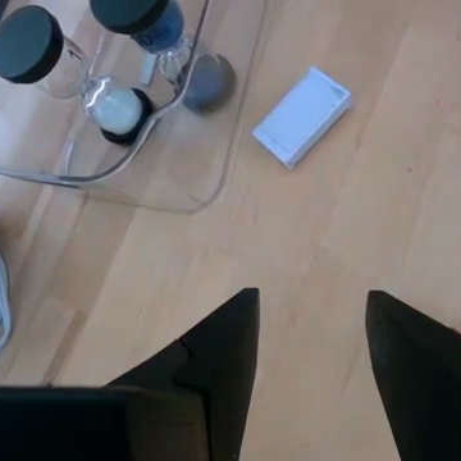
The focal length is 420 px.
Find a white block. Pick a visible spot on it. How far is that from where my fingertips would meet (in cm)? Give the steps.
Where the fingertips would meet: at (311, 307), depth ≈ 11.0 cm
White block: at (300, 115), depth ≈ 27.3 cm
Ahead = object depth − fingertip depth = 27.3 − 11.0 = 16.3 cm
Right of the fingertips ≈ 0.8 cm
Down from the fingertips ≈ -9.7 cm
Total distance = √(ahead² + right² + down²) = √(16.3² + 0.8² + (-9.7)²) = 19.0 cm
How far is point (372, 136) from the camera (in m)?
0.273
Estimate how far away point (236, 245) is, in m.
0.284
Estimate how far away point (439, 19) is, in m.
0.275
